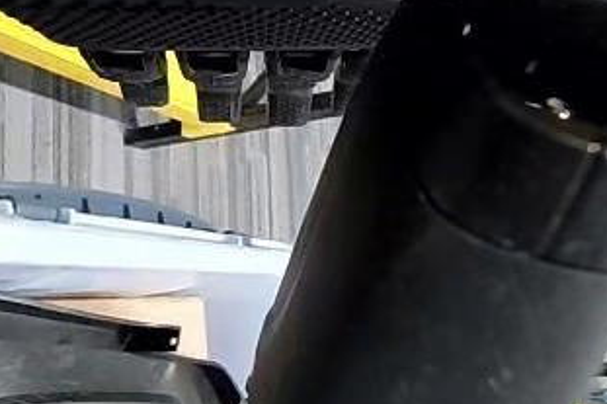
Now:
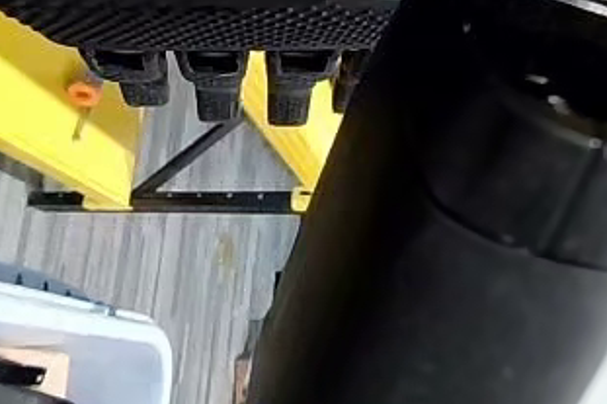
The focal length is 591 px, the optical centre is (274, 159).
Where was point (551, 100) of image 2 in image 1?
on the gripper
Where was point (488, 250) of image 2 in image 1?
on the gripper
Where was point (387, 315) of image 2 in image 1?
on the gripper
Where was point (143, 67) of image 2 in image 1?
on the gripper
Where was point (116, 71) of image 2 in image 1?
on the gripper
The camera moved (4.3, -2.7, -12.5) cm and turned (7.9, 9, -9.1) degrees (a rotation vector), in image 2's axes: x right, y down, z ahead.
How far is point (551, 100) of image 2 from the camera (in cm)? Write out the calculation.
Same point in image 1: it moves with the camera, so can't triangulate
Depth ≈ 4.8 cm
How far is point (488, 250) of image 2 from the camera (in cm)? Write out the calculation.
Same point in image 1: it moves with the camera, so can't triangulate
Depth ≈ 5.0 cm
